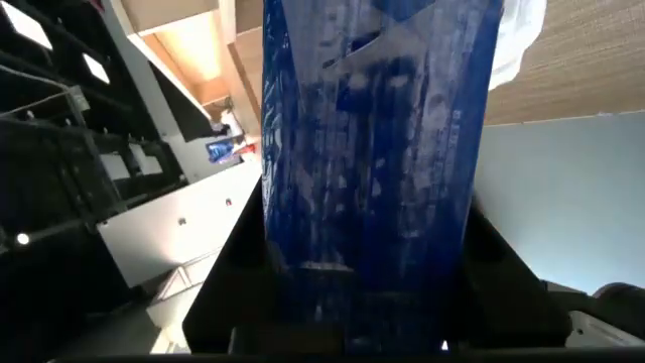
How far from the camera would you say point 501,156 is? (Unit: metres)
Depth: 1.53 metres.
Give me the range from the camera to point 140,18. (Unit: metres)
Depth: 0.69 metres.
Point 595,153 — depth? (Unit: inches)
About 44 inches.
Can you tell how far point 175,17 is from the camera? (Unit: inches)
Roughly 28 inches.
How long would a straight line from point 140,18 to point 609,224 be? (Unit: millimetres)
That's roughly 1578 millimetres.
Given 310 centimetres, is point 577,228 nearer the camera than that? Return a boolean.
true
